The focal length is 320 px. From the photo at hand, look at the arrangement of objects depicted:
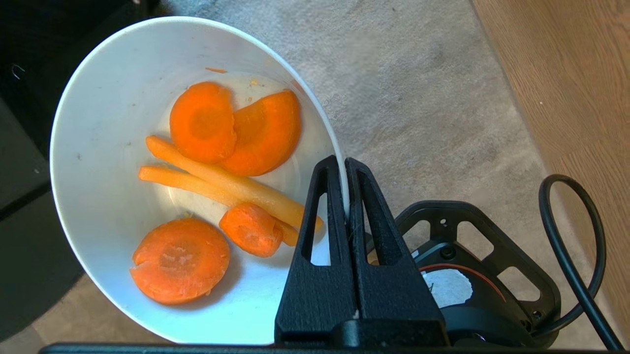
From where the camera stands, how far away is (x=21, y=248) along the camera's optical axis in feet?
1.304

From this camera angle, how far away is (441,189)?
2.456ft

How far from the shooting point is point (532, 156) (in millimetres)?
716

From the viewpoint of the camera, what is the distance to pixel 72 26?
13.10 inches

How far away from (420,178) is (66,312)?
1093 millimetres

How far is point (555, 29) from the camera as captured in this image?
2.171 feet

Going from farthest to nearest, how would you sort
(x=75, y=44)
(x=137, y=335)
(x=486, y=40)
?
(x=137, y=335), (x=486, y=40), (x=75, y=44)

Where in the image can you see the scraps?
[231,147]

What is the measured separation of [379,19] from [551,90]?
0.408 m

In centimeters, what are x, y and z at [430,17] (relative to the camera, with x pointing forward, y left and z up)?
(67.9, -24.8, 34.9)

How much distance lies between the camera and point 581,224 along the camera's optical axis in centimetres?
73.5

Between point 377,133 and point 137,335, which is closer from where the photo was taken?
point 377,133

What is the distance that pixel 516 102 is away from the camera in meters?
0.696

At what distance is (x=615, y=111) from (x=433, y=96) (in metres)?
0.395

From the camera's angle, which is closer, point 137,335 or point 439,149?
point 439,149

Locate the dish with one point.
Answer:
(98, 147)

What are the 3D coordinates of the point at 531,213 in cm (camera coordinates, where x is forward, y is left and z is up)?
(74.0, -50.8, -8.2)

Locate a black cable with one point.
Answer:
[570,246]

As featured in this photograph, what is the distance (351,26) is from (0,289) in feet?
2.457

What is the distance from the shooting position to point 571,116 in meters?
0.692
